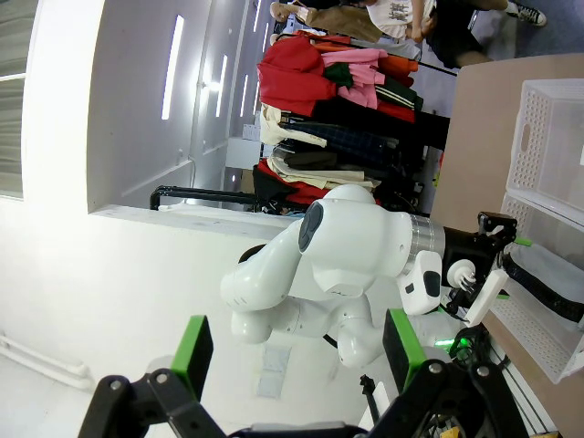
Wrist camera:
Question: Pixel (180, 140) and pixel (160, 66): which of them is farther from the lens?
Answer: Pixel (180, 140).

Question: If I'm looking through this camera, how far away is pixel (455, 62)?
Answer: 1.52 metres.

Question: Estimate the distance from the camera to pixel (539, 232).
Answer: 0.50 metres.

Question: How far is pixel (99, 284) from where the picture was taken?
Answer: 1.93 metres.

Question: What distance separates pixel (109, 213) from the camera?
Answer: 1.92 metres.

